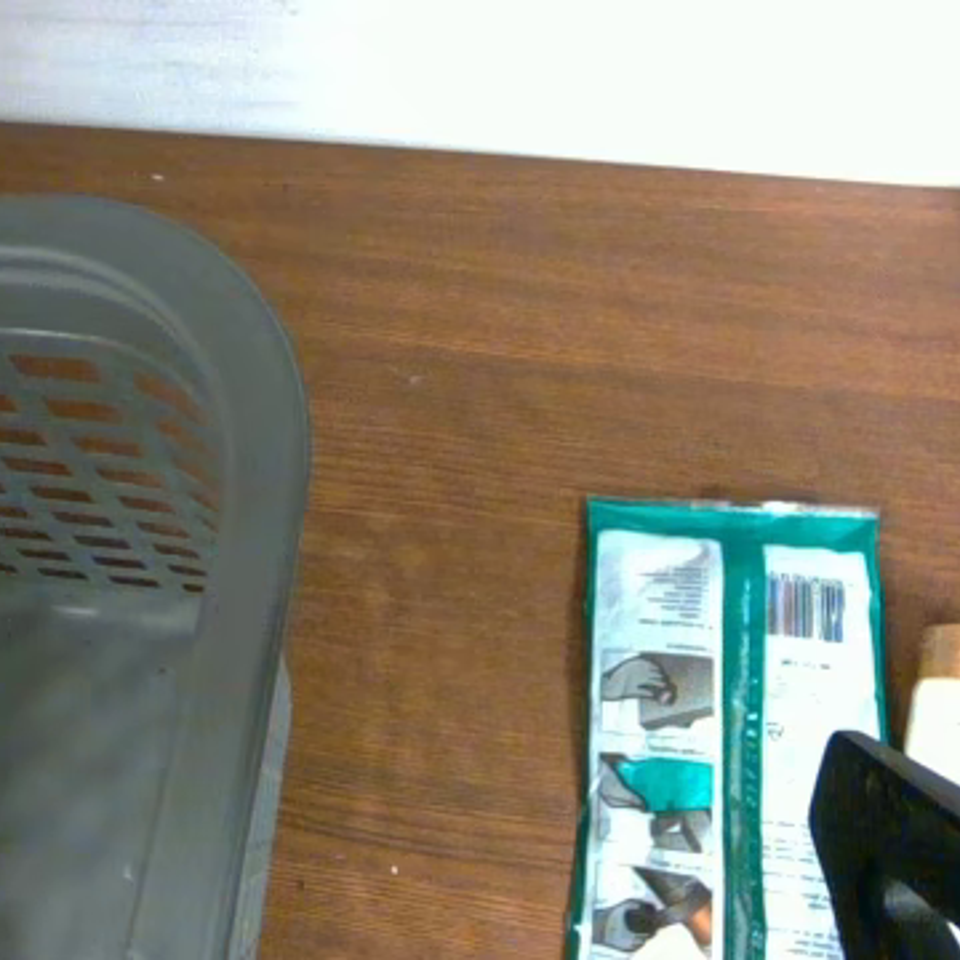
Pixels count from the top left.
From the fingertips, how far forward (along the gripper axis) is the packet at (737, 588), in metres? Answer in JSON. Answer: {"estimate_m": 0.287}
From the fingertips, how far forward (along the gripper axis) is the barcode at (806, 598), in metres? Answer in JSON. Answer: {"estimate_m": 0.280}
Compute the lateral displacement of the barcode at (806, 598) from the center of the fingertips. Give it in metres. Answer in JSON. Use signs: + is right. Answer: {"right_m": 0.200}
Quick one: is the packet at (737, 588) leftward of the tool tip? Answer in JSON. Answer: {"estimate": false}
